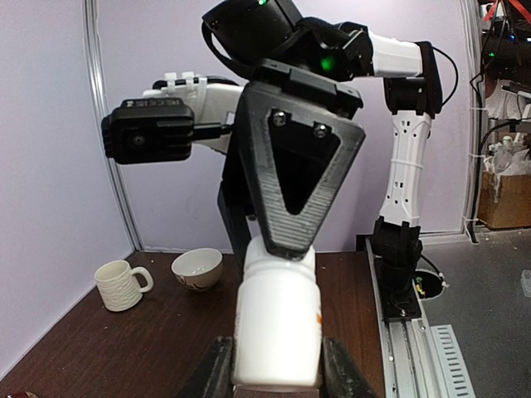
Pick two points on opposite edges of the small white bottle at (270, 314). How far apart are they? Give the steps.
Physical size: about 3.0 cm
Opposite edges: (236, 312), (320, 317)
Size in pixels = sqrt((320 - 236)^2 + (317 - 312)^2) = 84 px
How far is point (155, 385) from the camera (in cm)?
35.8
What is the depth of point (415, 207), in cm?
42.2
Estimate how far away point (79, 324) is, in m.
0.495
